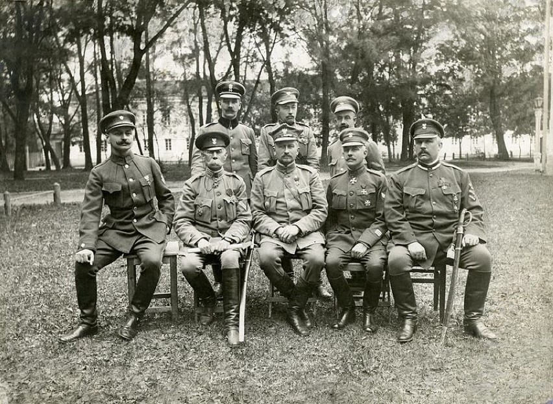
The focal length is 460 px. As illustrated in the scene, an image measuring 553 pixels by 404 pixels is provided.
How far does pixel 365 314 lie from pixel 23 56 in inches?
137

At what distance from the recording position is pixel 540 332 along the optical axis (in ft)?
11.5

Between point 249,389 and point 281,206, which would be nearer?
point 249,389

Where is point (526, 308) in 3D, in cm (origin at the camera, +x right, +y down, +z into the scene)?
(209, 90, 387)

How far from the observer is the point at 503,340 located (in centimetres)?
340

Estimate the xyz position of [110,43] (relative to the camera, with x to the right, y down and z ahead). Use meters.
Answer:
(-1.67, -1.60, 4.66)

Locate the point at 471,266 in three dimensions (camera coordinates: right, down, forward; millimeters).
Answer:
(1482, 491, 3508)

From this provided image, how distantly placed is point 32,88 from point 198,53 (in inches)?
114

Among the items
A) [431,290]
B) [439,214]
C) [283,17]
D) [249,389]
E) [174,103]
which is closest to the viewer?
[249,389]

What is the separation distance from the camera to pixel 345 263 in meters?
3.77

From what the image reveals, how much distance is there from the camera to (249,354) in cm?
325

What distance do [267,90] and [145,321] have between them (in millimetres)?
4024

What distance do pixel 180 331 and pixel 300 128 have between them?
87.3 inches

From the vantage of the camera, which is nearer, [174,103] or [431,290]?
[431,290]

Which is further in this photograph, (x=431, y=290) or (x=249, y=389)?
(x=431, y=290)

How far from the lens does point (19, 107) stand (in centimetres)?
388

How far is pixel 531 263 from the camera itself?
452cm

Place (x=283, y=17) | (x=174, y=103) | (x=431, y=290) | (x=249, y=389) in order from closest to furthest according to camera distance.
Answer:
(x=249, y=389), (x=431, y=290), (x=283, y=17), (x=174, y=103)

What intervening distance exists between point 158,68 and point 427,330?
17.0 feet

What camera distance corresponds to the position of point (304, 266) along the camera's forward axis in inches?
147

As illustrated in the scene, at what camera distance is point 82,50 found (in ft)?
15.0

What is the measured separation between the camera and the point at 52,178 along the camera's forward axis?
232 inches

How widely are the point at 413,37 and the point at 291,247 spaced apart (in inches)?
88.1
